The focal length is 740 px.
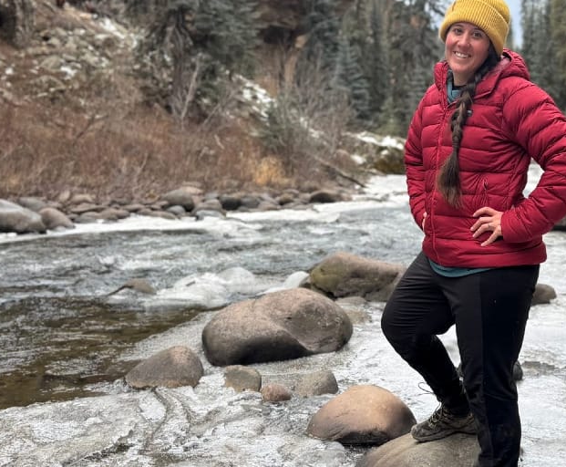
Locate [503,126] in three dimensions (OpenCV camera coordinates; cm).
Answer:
(72, -35, 240)

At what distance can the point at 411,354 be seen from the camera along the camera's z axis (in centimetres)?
283

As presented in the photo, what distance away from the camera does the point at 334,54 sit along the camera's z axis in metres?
38.2

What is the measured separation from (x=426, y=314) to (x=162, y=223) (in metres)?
10.6

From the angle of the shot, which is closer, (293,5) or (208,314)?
(208,314)

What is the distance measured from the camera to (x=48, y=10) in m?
23.5

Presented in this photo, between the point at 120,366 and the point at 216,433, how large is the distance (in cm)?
151

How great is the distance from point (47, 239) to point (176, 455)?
25.8 ft

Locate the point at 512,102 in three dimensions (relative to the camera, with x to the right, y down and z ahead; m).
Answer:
(0.74, -0.42, 2.36)

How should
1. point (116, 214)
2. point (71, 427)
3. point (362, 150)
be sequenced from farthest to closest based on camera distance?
point (362, 150)
point (116, 214)
point (71, 427)

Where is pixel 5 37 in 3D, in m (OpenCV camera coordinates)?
(-7.99, -5.62, 21.28)

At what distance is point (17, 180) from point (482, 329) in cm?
1233

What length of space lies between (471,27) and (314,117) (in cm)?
1901

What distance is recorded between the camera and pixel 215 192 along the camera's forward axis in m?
16.5

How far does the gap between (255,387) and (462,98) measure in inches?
100

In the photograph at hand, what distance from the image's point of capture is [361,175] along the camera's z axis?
79.2ft

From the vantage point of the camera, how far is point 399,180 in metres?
25.7

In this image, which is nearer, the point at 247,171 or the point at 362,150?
the point at 247,171

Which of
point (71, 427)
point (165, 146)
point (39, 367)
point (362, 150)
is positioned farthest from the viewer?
point (362, 150)

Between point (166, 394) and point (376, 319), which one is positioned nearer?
point (166, 394)

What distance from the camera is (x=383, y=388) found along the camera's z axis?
4.18 metres

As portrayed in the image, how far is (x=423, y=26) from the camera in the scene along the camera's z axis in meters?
53.7

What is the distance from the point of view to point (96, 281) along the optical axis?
8.09 m
